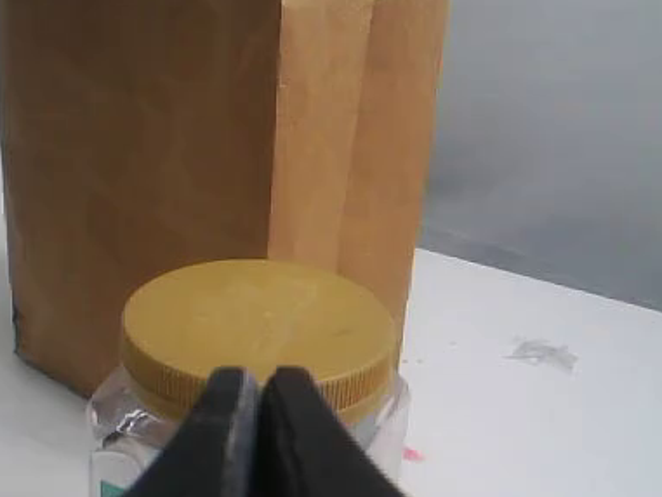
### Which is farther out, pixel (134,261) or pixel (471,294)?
pixel (471,294)

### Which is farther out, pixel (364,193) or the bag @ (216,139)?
pixel (364,193)

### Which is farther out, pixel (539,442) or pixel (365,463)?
pixel (539,442)

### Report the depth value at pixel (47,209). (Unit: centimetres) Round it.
47 centimeters

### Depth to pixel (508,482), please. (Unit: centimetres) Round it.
49 centimeters

